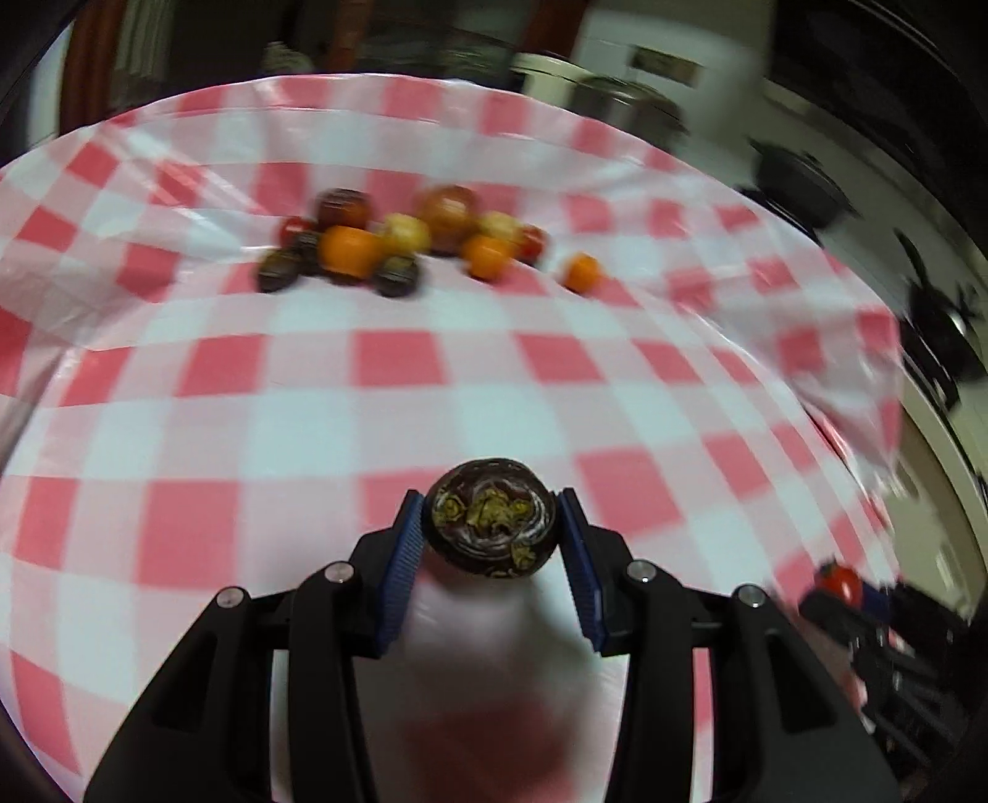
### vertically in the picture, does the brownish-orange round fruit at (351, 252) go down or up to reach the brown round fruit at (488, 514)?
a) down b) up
a

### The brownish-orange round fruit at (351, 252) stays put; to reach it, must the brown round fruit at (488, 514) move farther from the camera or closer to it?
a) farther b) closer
a

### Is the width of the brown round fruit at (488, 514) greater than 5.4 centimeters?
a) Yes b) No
b

